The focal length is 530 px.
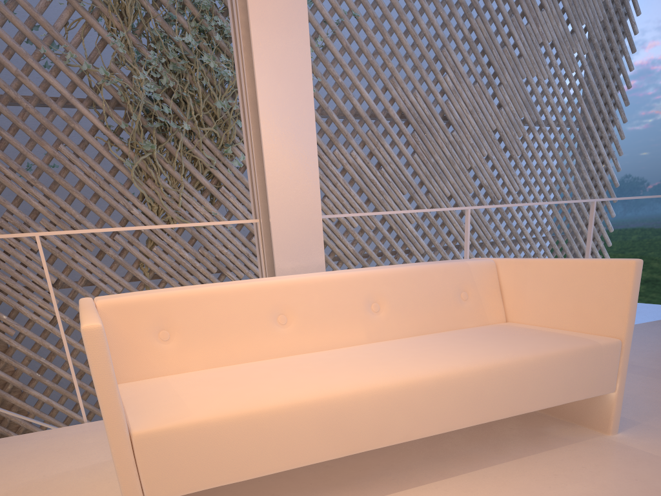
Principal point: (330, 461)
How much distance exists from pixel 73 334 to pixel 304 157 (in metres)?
3.18

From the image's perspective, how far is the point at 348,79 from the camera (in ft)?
13.7

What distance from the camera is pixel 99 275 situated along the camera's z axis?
2.63m

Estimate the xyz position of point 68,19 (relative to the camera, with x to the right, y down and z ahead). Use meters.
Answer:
(-1.15, -1.94, 2.32)

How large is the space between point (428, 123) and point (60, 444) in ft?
10.2

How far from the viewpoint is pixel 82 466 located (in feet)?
3.84

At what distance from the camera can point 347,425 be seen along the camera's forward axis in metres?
0.85

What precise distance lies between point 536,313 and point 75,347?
2.29 m

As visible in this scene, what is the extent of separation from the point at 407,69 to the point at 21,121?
213 cm

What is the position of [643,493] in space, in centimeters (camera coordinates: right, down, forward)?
(52, 5, 88)

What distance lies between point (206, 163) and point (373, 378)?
2419mm

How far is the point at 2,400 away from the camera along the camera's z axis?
8.63 ft

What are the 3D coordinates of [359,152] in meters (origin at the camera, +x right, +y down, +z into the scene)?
(0.17, -1.81, 3.12)

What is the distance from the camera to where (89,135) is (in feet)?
7.99

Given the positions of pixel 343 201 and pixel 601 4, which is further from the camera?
pixel 601 4

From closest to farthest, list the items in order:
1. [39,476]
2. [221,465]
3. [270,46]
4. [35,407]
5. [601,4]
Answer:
[221,465]
[39,476]
[270,46]
[35,407]
[601,4]

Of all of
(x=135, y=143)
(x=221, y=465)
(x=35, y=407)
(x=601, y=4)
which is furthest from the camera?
(x=601, y=4)

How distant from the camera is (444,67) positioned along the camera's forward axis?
3240 mm

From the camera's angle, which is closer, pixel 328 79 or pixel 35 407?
pixel 35 407

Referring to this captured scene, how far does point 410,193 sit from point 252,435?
3150 mm

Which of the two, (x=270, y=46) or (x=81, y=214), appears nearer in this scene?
(x=270, y=46)

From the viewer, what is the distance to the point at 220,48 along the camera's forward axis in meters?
2.61

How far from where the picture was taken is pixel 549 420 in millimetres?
1235
